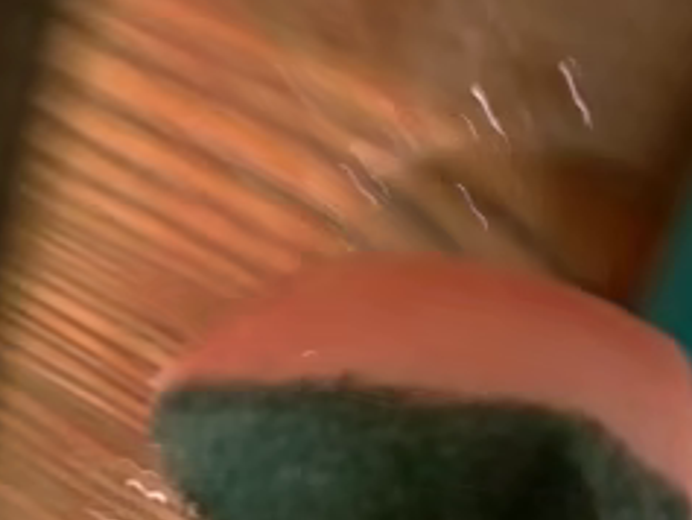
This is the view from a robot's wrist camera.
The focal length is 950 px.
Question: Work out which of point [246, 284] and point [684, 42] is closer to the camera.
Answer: Of point [246, 284] and point [684, 42], nearest the camera position is point [684, 42].

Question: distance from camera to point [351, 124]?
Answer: As far as I can tell, point [351, 124] is 14.2 centimetres from the camera.

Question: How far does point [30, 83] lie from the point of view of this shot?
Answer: The depth of point [30, 83] is 16.1 centimetres.

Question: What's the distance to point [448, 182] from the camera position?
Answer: The range from the camera to point [448, 182] is 13.8 centimetres.

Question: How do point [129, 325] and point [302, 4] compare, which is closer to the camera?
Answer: Measured from the camera, the closer of point [129, 325] and point [302, 4] is point [302, 4].

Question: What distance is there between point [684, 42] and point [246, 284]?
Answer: The distance separating point [684, 42] and point [246, 284] is roughly 7.4 centimetres.

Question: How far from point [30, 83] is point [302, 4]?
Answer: From point [302, 4] to point [30, 83] it is 4.9 centimetres.

